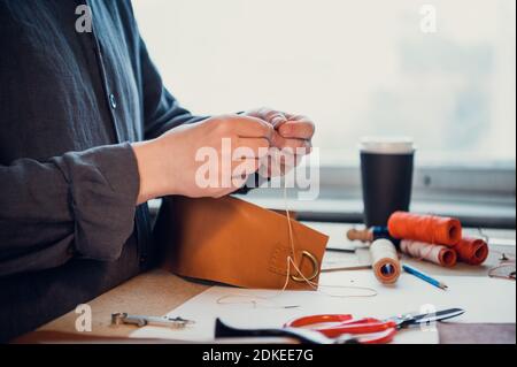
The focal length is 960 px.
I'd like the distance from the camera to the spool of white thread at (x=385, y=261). About 4.3 feet from the camera.
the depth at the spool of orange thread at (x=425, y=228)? Roughly 4.7 feet.
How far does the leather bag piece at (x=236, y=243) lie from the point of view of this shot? About 4.1 feet.
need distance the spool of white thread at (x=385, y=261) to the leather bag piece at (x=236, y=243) Best guess: 0.7 feet.
